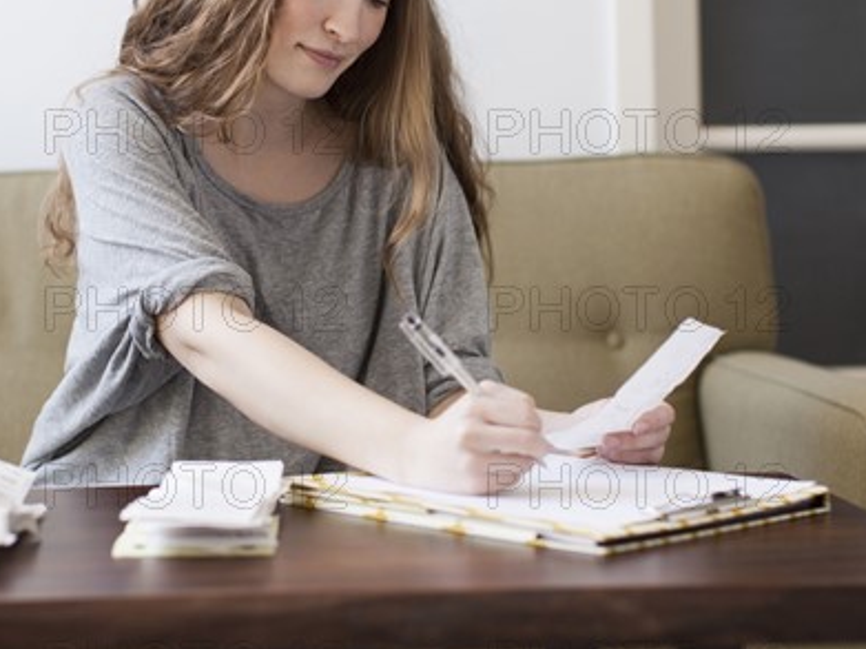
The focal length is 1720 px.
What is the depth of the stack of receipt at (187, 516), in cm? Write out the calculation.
Edge pixels: (120, 516), (277, 513)
Real size ≈ 10.7 cm
Apparent size = √((277 − 120)² + (516 − 513)²) = 157 px
Distance = focal length × real size / apparent size = 1720 × 10.7 / 157 = 117.2 cm
